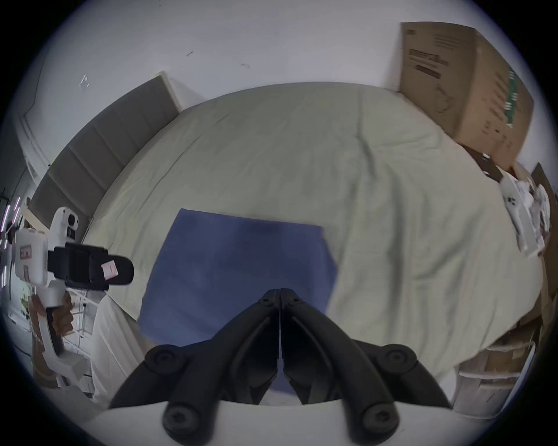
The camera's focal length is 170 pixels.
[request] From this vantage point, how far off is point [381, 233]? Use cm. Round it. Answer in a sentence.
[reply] The z-distance from the camera to point [381, 233] is 20 cm.
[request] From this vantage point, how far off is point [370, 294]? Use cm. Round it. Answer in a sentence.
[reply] The z-distance from the camera to point [370, 294] is 16 cm.
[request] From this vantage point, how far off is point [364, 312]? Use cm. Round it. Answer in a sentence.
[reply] The z-distance from the camera to point [364, 312] is 15 cm.
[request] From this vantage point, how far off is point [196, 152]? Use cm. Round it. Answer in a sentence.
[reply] The z-distance from the camera to point [196, 152] is 41 cm.
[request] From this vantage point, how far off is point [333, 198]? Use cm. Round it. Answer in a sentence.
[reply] The z-distance from the camera to point [333, 198] is 24 cm.
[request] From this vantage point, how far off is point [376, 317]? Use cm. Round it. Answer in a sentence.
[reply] The z-distance from the camera to point [376, 317] is 15 cm.
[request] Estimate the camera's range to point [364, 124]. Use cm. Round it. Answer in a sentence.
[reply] Along the camera's viewing axis, point [364, 124] is 36 cm out.
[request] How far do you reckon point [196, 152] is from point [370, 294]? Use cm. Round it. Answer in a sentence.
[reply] The estimated distance from point [370, 294] to point [196, 152] is 51 cm.
